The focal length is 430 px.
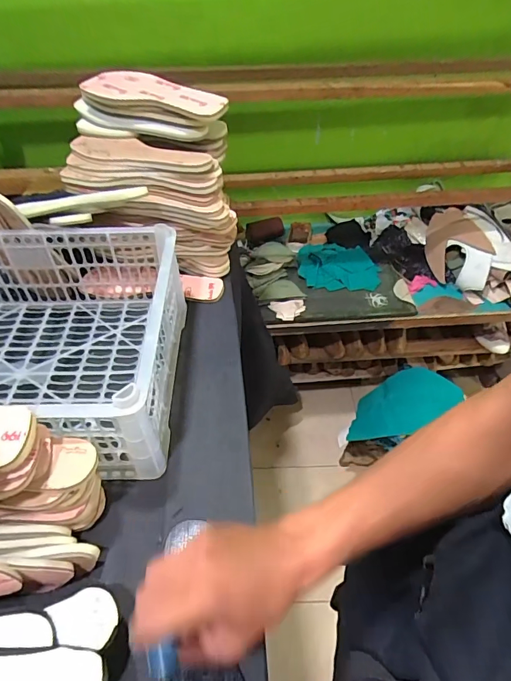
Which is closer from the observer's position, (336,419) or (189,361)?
(189,361)

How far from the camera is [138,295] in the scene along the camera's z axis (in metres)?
0.70

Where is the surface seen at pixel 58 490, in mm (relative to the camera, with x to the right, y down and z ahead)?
(-180, 137, 388)

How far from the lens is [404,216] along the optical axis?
121.1cm

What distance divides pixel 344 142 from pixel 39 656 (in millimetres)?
1224

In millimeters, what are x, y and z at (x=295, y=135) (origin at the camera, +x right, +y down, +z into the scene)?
(104, -540, 1122)

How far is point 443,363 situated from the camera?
1.38 m

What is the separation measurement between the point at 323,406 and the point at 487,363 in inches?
22.23

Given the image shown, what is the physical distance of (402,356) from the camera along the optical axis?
49.34 inches

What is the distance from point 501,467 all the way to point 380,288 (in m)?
0.83

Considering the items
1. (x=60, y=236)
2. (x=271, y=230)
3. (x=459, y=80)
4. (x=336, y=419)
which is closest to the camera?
(x=60, y=236)

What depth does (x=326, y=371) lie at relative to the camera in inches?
55.41

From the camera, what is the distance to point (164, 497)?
48.2cm

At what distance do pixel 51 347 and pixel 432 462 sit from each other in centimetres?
53.7

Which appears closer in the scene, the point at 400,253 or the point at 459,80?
the point at 459,80

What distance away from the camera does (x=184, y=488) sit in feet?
1.60

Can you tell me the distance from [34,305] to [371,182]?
839 millimetres

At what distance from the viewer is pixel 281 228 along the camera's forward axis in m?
1.30

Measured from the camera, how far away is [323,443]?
1.50 meters

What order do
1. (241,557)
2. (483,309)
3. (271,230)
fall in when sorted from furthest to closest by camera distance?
(271,230) → (483,309) → (241,557)

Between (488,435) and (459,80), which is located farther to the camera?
(459,80)

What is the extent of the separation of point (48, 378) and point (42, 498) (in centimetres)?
23.9

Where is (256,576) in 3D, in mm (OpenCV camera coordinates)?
(1, 180, 324)
